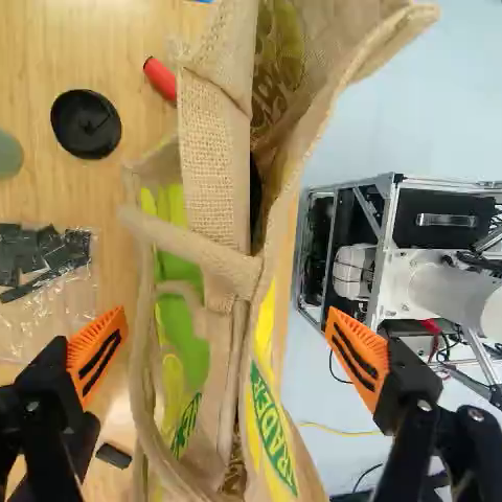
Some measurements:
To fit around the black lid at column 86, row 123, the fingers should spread 9 centimetres.
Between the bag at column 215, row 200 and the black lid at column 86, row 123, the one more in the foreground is the bag.
